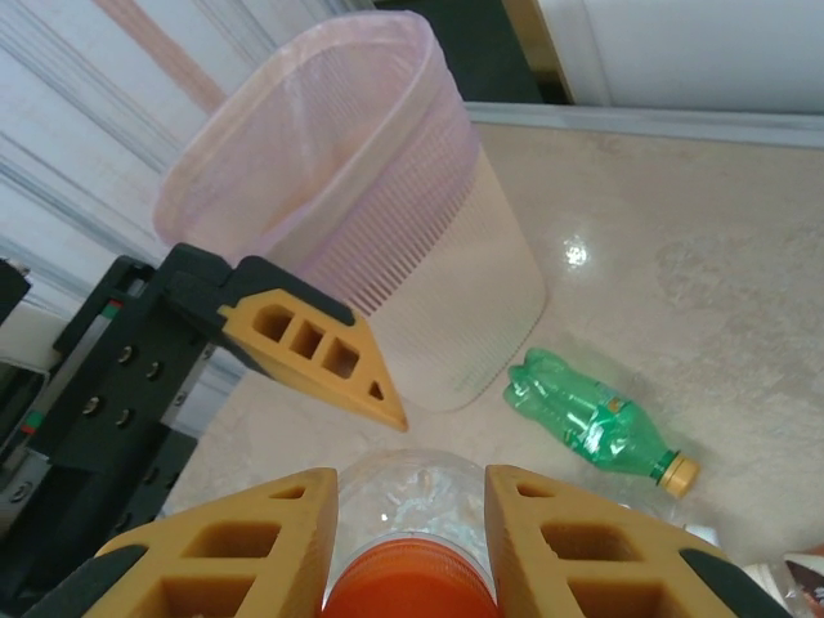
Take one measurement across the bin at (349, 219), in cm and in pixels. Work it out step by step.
Actual size ≈ 35.6 cm
Edges: (235, 92), (545, 293)
Size in pixels = √((545 − 235)² + (293 − 92)²) = 369 px
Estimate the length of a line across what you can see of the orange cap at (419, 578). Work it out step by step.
Actual size ≈ 2.1 cm
Edges: (341, 578), (480, 578)
Size in pixels = 480 − 341 = 139 px
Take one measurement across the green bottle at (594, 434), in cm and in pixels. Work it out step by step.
Actual size ≈ 5.7 cm
Edges: (580, 456), (620, 397)
Size in pixels = √((620 − 580)² + (456 − 397)²) = 71 px
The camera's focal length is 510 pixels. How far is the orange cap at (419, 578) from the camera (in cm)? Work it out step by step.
Depth = focal length × actual size / size in pixels = 510 × 2.1 / 139 = 7.7 cm
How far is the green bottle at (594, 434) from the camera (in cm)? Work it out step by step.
Depth = focal length × actual size / size in pixels = 510 × 5.7 / 71 = 40.9 cm
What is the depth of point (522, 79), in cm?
78.6
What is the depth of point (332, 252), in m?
0.31
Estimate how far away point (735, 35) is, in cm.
53.5
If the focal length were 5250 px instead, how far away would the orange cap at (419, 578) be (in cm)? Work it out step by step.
Depth = focal length × actual size / size in pixels = 5250 × 2.1 / 139 = 79.3 cm
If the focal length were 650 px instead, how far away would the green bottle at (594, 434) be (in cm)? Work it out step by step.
Depth = focal length × actual size / size in pixels = 650 × 5.7 / 71 = 52.2 cm
